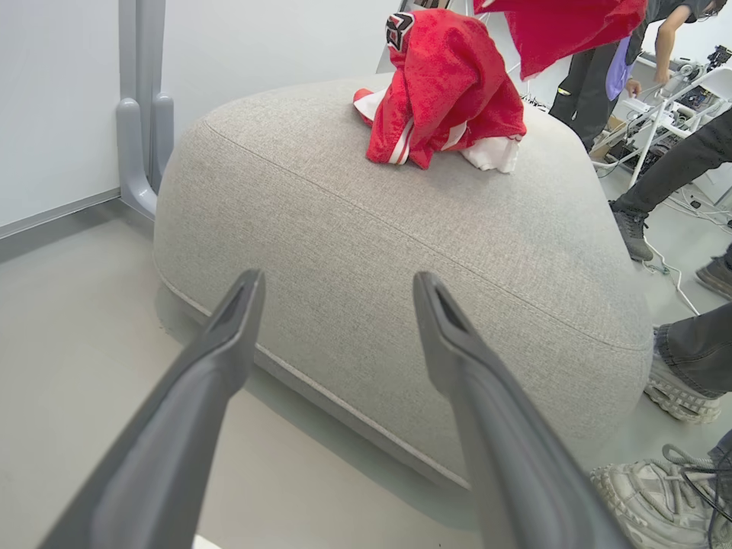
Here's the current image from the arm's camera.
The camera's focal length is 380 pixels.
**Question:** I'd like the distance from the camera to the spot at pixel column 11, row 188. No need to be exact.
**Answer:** 453 millimeters

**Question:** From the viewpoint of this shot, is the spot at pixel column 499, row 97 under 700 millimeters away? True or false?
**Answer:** true

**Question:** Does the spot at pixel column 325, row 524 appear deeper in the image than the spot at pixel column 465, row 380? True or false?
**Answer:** true

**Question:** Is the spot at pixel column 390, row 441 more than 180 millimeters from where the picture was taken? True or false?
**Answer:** true

